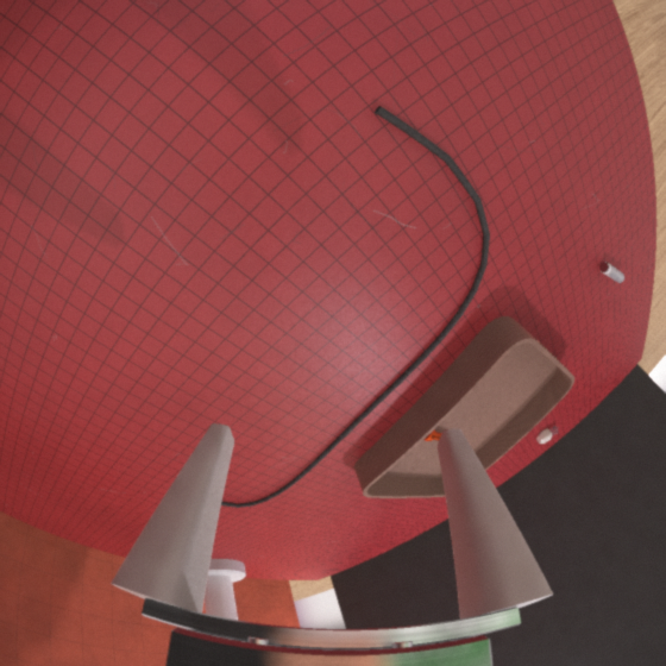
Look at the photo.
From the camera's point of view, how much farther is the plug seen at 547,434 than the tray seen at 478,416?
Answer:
85 millimetres
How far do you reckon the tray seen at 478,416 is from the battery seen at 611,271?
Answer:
184 millimetres
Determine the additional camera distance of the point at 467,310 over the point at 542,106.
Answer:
75 millimetres
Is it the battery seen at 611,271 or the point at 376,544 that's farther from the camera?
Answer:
the point at 376,544
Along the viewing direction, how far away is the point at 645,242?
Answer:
221 millimetres
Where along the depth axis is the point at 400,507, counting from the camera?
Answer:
386 millimetres
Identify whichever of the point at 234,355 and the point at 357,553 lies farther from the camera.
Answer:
the point at 357,553
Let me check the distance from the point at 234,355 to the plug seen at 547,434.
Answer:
418 millimetres
